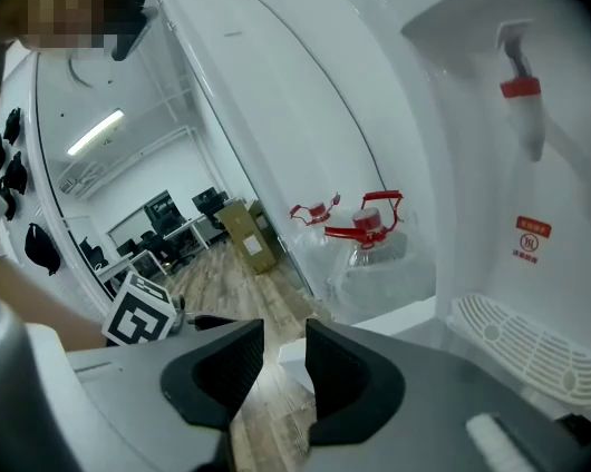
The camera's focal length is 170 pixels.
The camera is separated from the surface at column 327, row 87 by 426 millimeters.
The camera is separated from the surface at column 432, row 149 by 117 millimeters.
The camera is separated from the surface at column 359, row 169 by 530 millimeters.
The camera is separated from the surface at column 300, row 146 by 682 millimeters.
